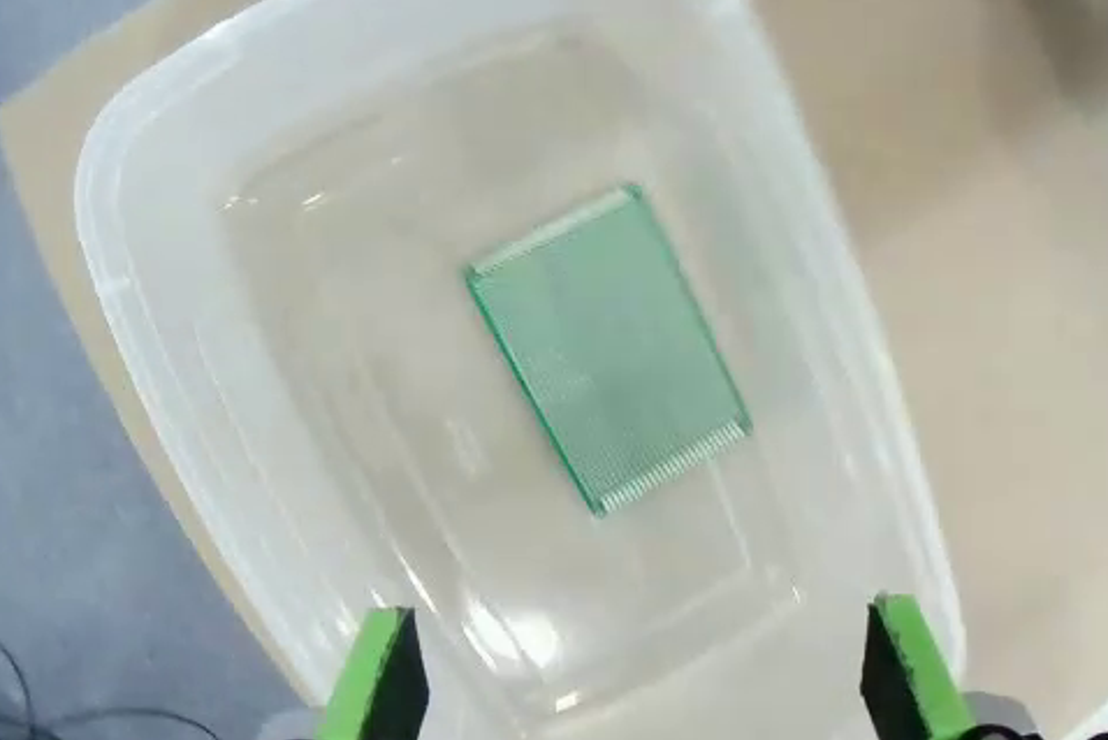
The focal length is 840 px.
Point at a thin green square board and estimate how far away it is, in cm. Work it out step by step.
Location: (587, 305)
Edges: (548, 222), (674, 475)
Size in pixels = sqrt((674 - 548)^2 + (475 - 222)^2) = 283 px
Actual size ≈ 12.0 cm
Distance = focal length * actual size / size in pixels = 840 * 12.0 / 283 = 35.6 cm
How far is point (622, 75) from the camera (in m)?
0.324
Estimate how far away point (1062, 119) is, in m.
0.383
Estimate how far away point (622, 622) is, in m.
0.367
